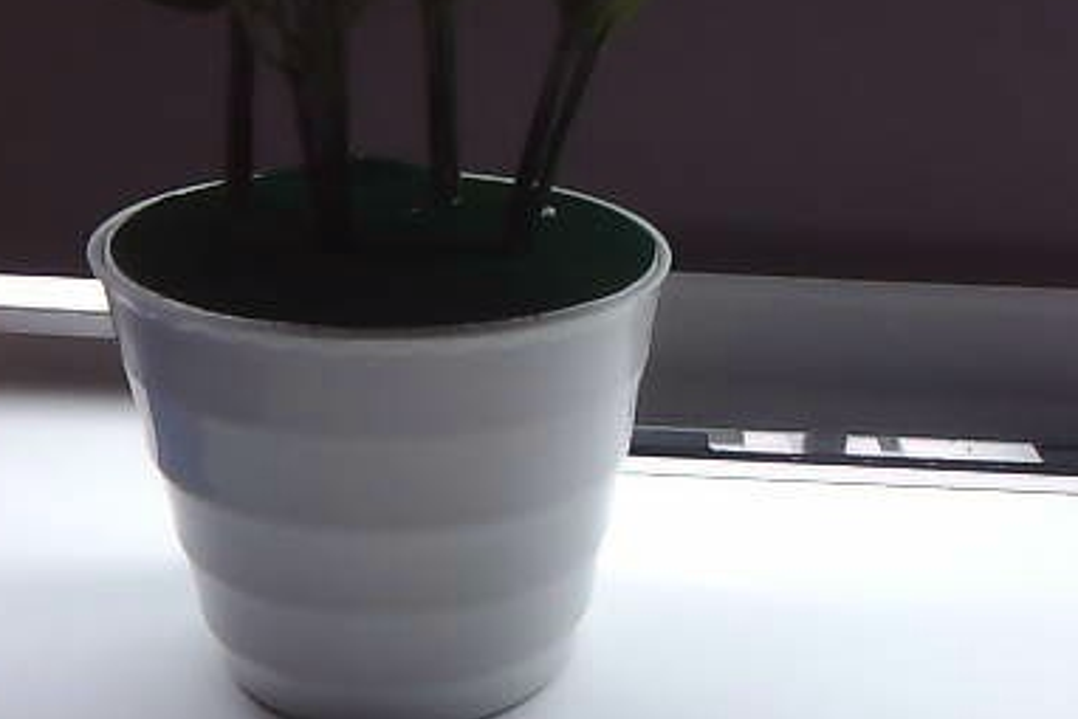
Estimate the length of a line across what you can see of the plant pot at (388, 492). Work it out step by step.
Physical span ≈ 12.5 cm
Edges: (157, 455), (617, 465)
Span in the image = sqrt((617 - 157)^2 + (465 - 455)^2) = 460 px
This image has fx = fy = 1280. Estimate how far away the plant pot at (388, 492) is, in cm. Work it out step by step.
Depth = focal length * physical span / span in the image = 1280 * 12.5 / 460 = 34.8 cm
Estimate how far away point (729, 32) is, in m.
0.603
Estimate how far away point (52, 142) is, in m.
0.637
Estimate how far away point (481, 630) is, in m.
0.360
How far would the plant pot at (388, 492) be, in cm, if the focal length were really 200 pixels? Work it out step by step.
Depth = focal length * physical span / span in the image = 200 * 12.5 / 460 = 5.4 cm
